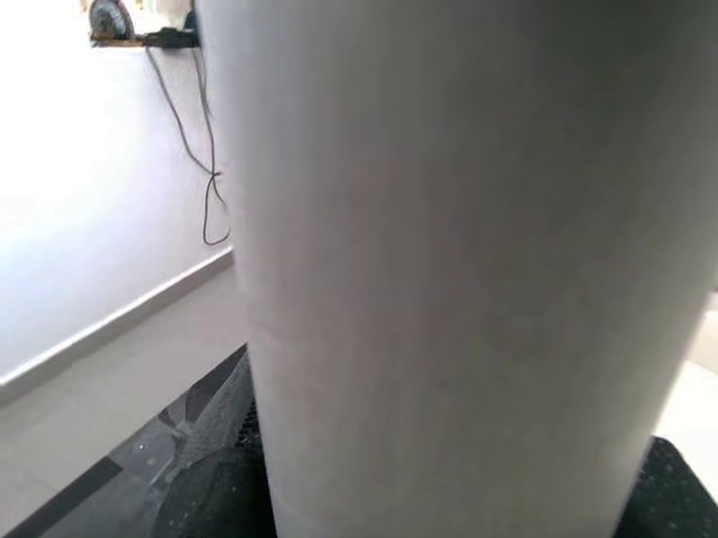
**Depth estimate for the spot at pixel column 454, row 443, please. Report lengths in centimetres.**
Looks like 5.6 centimetres.

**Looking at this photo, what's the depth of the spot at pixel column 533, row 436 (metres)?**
Estimated at 0.056 metres.

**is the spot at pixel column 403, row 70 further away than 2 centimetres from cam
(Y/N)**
Y

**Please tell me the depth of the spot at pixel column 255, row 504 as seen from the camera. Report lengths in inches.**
It's 2.5 inches away.

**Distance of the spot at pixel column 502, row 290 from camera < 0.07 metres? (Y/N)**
Y

